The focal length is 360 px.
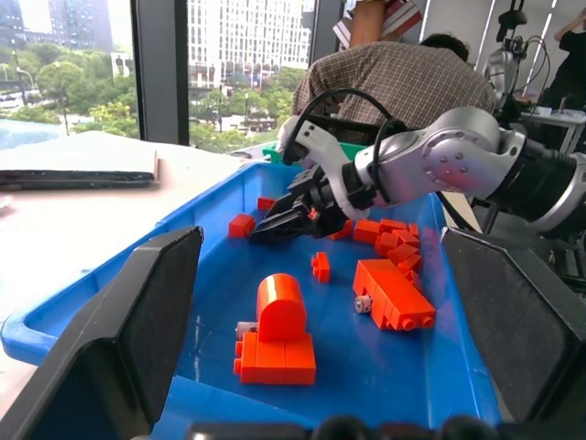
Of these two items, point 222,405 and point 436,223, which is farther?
point 436,223

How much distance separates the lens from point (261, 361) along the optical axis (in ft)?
0.719

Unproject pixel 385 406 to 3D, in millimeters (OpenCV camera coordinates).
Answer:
(55, 109, 218)

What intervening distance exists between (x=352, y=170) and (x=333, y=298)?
0.381ft

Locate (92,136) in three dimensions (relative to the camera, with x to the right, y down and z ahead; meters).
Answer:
(-0.421, -0.185, 0.758)

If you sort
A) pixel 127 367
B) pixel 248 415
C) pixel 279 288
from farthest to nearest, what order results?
pixel 279 288 → pixel 248 415 → pixel 127 367

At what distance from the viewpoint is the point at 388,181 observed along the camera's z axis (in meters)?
0.321

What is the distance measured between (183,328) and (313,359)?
0.507 feet

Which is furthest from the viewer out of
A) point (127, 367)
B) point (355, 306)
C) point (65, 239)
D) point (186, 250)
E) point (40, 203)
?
point (40, 203)

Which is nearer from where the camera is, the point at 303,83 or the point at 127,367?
the point at 127,367

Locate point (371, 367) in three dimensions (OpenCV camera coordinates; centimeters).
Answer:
(5.2, 9.6, 24.5)

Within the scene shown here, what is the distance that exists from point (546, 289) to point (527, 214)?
0.882ft

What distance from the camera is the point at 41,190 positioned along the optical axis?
0.497 metres

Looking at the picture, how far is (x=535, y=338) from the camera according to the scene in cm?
6.5

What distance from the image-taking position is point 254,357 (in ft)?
0.724

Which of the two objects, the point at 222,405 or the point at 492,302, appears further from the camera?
the point at 222,405

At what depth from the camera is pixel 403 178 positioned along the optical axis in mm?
314

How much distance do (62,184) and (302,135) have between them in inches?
14.50

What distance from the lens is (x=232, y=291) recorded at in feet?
1.016

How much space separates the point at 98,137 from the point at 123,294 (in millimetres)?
810

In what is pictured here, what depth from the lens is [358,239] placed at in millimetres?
414

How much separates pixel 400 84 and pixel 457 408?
964 millimetres

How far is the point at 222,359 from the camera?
23.9 cm
